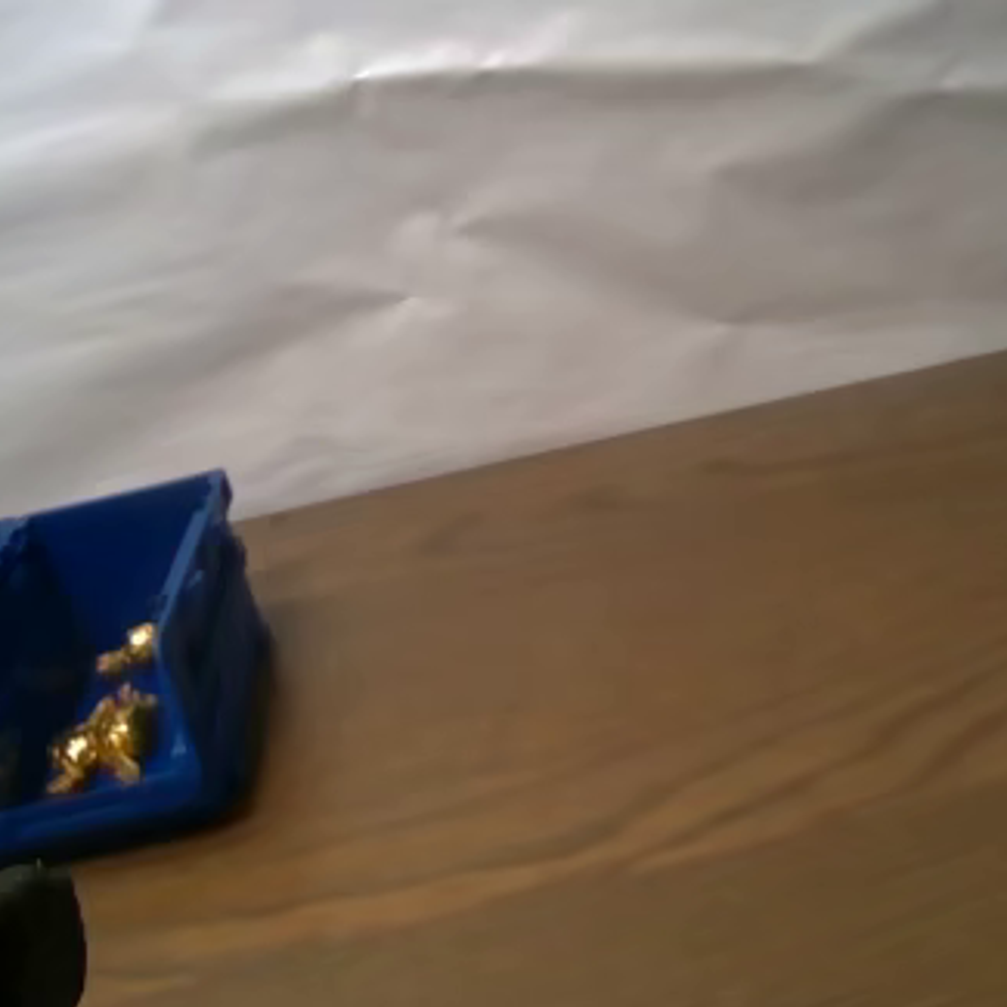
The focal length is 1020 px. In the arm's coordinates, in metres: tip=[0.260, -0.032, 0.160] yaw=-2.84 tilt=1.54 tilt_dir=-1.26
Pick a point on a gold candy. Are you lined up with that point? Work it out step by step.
Gold candy: at (109, 742)
Where the gripper would land if lowered vertically: below the image
Gap right in the image ~ -0.220 m
Gap up in the image ~ 0.244 m
Image right, in the arm's axes = (cos(yaw), sin(yaw)) = (cos(-2.84), sin(-2.84)) = (-0.955, -0.297)
Image up, in the arm's axes = (-sin(yaw), cos(yaw)) = (0.297, -0.955)
Move = gap right * image right + gap up * image up = -0.220 * (-0.955, -0.297) + 0.244 * (0.297, -0.955) = (0.283, -0.168) m
Target = tip + move = (0.260, -0.032) + (0.283, -0.168) = (0.543, -0.200) m
Length of the move = sqrt(0.283**2 + (-0.168)**2) = 0.329 m
Lined up (within 0.02 m)? 0.329 >= 0.02, so no
